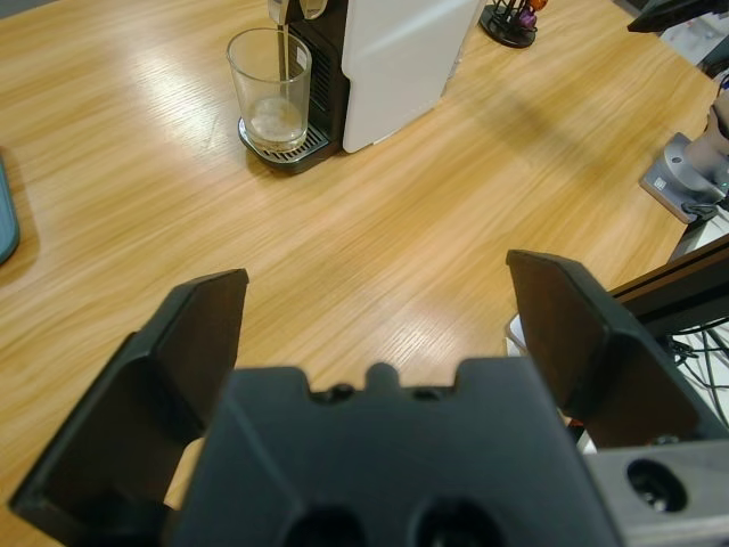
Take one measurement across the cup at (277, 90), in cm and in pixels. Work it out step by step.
Real size ~ 6.4 cm
Edge pixels: (236, 90), (309, 90)
Size in the image = 309 - 236 = 73 px
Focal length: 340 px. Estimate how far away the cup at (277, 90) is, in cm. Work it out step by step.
Distance from the camera = focal length * real size / size in the image = 340 * 6.4 / 73 = 29.8 cm
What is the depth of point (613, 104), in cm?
57.6
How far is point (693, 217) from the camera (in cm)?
49.2
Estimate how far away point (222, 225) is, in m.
0.344
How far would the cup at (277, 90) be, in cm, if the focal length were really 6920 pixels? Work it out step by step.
Distance from the camera = focal length * real size / size in the image = 6920 * 6.4 / 73 = 606.7 cm
